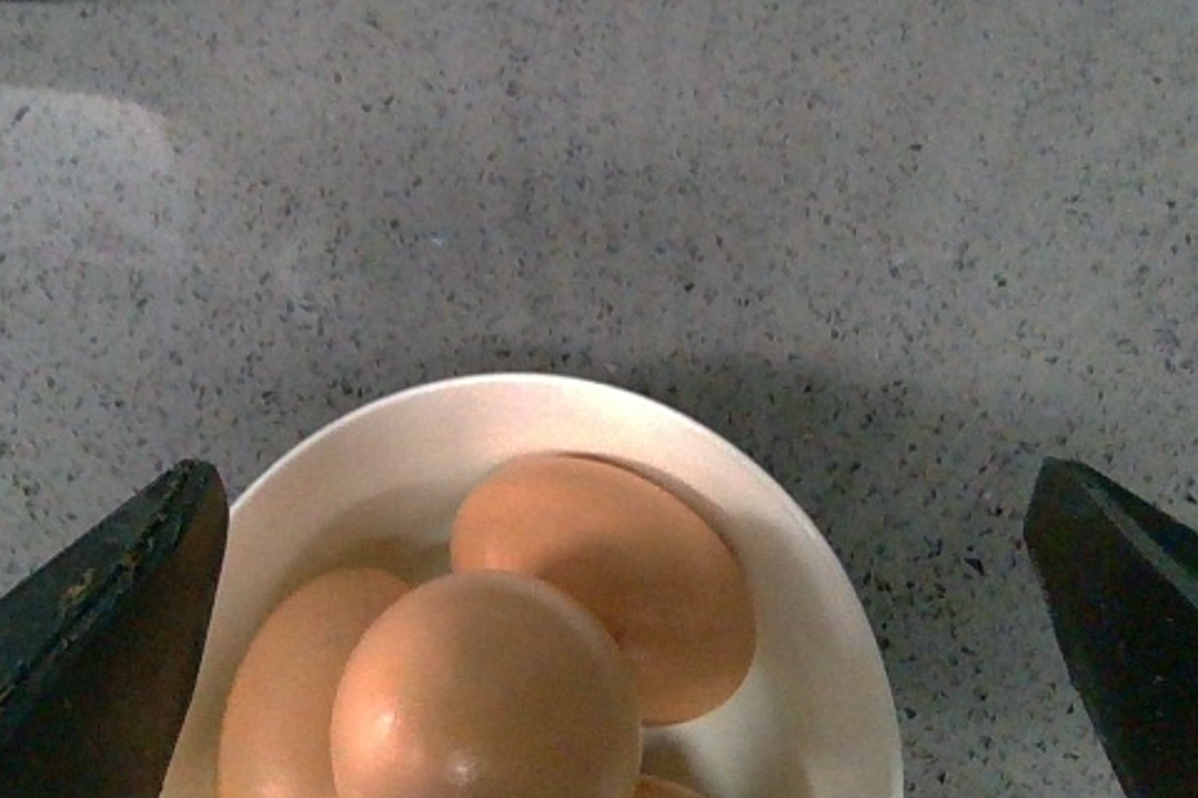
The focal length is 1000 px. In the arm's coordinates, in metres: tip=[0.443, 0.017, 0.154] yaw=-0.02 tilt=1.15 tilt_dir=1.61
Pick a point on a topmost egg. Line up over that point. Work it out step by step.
Topmost egg: at (480, 716)
Where the gripper would land: (616, 616)
Error right in the image ≈ -0.017 m
Error up in the image ≈ -0.015 m
Image right, in the arm's axes = (cos(yaw), sin(yaw)) = (cos(-0.02), sin(-0.02)) = (1.000, -0.020)
Image up, in the arm's axes = (-sin(yaw), cos(yaw)) = (0.020, 1.000)
Move = error right * image right + error up * image up = -0.017 * (1.000, -0.020) + (-0.015) * (0.020, 1.000) = (-0.017, -0.015) m
Goal = tip + move = (0.443, 0.017) + (-0.017, -0.015) = (0.426, 0.002) m
Distance to move = sqrt((-0.017)^2 + (-0.015)^2) = 0.023 m
Lined up to begin with (within 0.02 m)? 0.023 >= 0.02, so no
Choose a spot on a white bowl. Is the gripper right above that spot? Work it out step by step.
White bowl: at (824, 604)
Where the gripper would land: (616, 616)
Error right in the image ≈ 0.033 m
Error up in the image ≈ 0.009 m
Image right, in the arm's axes = (cos(yaw), sin(yaw)) = (cos(-0.02), sin(-0.02)) = (1.000, -0.020)
Image up, in the arm's axes = (-sin(yaw), cos(yaw)) = (0.020, 1.000)
Move = error right * image right + error up * image up = 0.033 * (1.000, -0.020) + 0.009 * (0.020, 1.000) = (0.033, 0.008) m
Goal = tip + move = (0.443, 0.017) + (0.033, 0.008) = (0.476, 0.025) m
Distance to move = sqrt(0.033^2 + 0.008^2) = 0.034 m
Lined up (within 0.02 m)? 0.034 >= 0.02, so no
